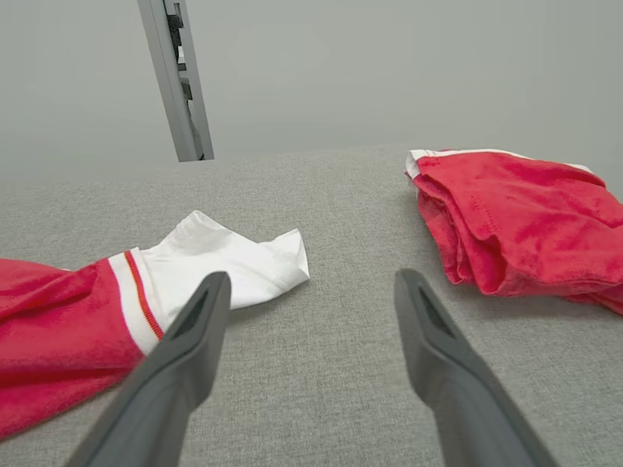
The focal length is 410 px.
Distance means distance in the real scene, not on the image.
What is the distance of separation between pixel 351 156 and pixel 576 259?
267mm

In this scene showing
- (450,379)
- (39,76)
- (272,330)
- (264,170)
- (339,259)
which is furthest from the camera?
(39,76)

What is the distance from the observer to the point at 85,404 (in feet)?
0.624

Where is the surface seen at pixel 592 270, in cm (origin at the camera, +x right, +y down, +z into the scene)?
(14.9, 2.0, 21.5)

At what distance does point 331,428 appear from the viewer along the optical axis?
18.1 cm

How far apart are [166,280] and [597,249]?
0.813 ft

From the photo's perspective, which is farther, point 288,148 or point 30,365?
point 288,148

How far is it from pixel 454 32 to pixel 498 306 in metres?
0.608

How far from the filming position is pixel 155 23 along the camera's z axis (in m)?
0.640

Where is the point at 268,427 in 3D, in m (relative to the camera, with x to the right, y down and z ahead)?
(-0.020, 0.088, 0.181)

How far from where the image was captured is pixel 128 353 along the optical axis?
18.9cm

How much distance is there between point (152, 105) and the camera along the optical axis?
69.8 centimetres

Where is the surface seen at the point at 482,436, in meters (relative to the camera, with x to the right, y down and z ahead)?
(0.028, 0.033, 0.065)

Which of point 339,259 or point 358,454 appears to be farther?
point 339,259

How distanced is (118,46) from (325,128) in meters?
0.365

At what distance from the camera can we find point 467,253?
0.757ft

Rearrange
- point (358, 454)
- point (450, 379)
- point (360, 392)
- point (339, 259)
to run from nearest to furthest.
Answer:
point (450, 379), point (358, 454), point (360, 392), point (339, 259)

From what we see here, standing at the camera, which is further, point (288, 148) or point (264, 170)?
point (288, 148)

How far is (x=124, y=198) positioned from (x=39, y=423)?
0.224 m

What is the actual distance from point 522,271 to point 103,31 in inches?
27.14

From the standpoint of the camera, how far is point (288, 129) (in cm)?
75.9

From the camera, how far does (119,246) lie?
0.968 ft

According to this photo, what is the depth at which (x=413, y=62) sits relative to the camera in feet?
2.346
